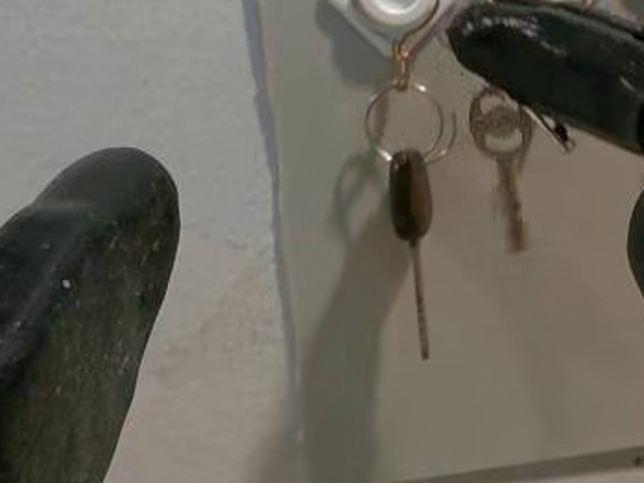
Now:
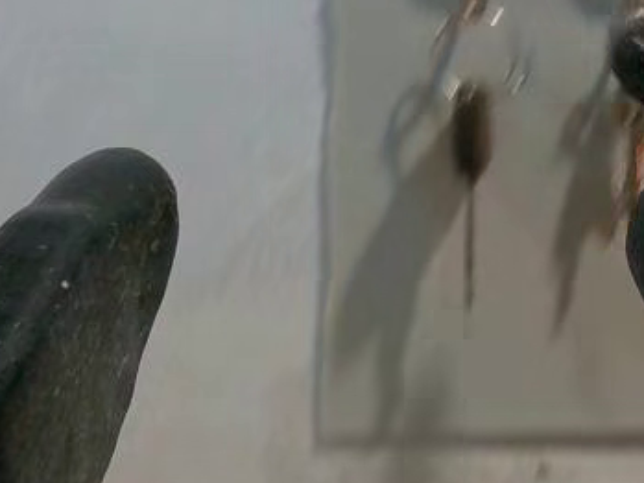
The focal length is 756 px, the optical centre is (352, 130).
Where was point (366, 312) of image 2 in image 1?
[334, 371]
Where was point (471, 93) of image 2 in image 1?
[405, 156]
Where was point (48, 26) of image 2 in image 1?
[5, 141]
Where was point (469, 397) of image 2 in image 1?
[441, 439]
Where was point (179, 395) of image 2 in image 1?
[167, 470]
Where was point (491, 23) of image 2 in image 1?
[419, 88]
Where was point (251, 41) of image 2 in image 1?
[197, 133]
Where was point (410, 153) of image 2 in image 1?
[357, 219]
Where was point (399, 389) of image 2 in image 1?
[374, 440]
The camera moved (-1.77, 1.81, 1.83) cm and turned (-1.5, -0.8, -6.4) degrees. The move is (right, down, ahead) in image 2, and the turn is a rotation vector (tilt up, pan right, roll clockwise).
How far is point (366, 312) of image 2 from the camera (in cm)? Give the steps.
In image 1: (334, 371)
Lens distortion: small
Corrected for the turn = (334, 371) rotated by (1.5, 0.8, 6.4) degrees = (319, 346)
Disparity in x = 319 − 366 = -47 px
Pixels from centre = 319 − 352 = -33 px
Depth = (focal length × move right − pixels from centre × move ahead) ÷ disparity = (756 × (-1.77) − (-33) × 1.83) ÷ (-47) = (-1338.12 − (-60.39)) ÷ (-47) = -1277.73 ÷ (-47) = 27.2 cm
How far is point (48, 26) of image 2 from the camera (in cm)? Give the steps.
In image 1: (5, 141)
Lens distortion: small
Corrected for the turn = (5, 141) rotated by (1.5, 0.8, 6.4) degrees = (19, 83)
Disparity in y = 83 − 26 = 57 px
Pixels from centre = 83 − 130 = -47 px
Depth = (focal length × move down − pixels from centre × move ahead) ÷ disparity = (756 × 1.81 − (-47) × 1.83) ÷ 57 = (1368.36 − (-86.01)) ÷ 57 = 1454.37 ÷ 57 = 25.5 cm
